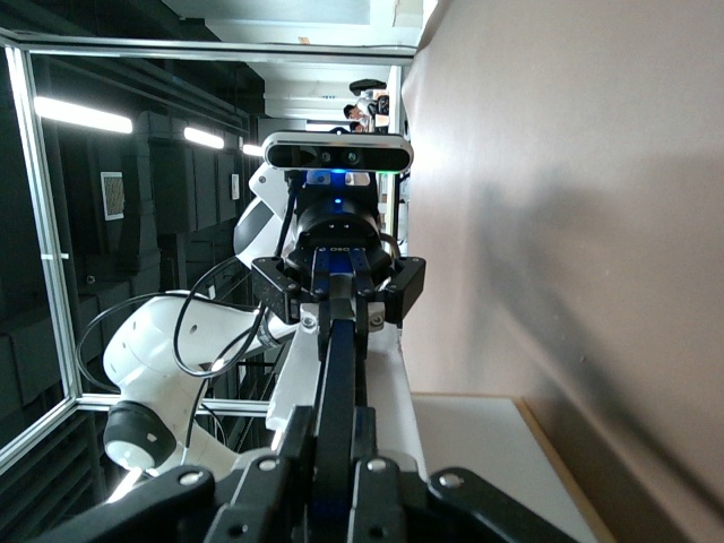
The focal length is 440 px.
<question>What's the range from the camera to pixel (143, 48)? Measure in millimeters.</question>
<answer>about 1214 mm</answer>
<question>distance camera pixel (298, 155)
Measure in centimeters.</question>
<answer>about 31.7 cm</answer>
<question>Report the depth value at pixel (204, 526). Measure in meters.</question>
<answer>about 0.106 m</answer>
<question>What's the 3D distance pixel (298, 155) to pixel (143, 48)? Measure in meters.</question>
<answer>about 1.196 m</answer>
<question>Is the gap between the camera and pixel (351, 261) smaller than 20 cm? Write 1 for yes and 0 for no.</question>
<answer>0</answer>
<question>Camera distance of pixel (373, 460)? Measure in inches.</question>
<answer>about 4.7 in</answer>
